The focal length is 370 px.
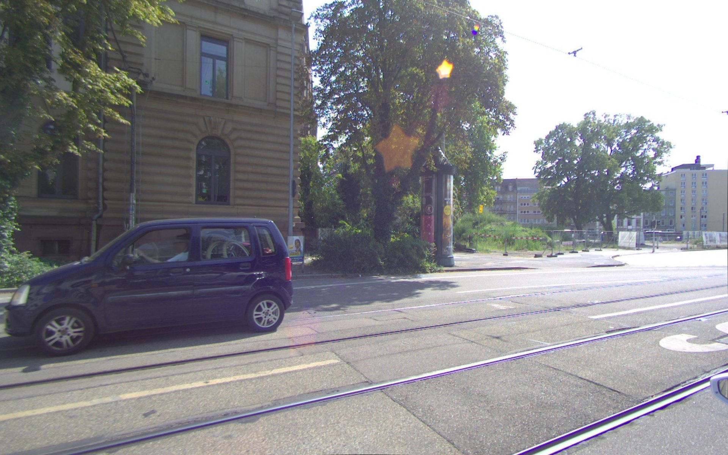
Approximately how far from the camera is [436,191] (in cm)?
1655

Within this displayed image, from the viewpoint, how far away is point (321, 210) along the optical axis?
23893 millimetres

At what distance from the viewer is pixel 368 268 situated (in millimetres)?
13707

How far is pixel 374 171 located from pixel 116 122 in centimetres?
1070

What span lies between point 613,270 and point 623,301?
761 centimetres

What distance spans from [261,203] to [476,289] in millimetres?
12241

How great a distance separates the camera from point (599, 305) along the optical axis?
717 centimetres

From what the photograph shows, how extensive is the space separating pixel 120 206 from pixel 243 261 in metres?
13.0

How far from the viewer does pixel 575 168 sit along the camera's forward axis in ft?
192

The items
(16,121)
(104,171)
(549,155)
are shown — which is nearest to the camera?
(16,121)

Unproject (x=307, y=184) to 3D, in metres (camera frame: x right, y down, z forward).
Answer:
(-3.67, -2.74, 23.23)

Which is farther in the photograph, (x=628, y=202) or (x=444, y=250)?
(x=628, y=202)

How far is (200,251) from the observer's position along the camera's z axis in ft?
17.6

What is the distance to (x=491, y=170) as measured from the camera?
36.1 metres

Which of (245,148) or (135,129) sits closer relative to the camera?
(135,129)

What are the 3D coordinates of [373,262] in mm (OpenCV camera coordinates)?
(260, 1159, 14029)

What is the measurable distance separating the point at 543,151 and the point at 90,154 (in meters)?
62.4

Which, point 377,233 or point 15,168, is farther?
point 377,233

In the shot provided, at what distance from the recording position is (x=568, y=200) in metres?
60.4

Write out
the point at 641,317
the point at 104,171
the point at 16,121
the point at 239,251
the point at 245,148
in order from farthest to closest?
the point at 245,148, the point at 104,171, the point at 16,121, the point at 641,317, the point at 239,251

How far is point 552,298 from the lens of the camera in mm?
7985

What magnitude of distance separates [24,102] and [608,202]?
3082 inches

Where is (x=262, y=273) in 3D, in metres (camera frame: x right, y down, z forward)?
(-1.52, 0.61, 5.45)
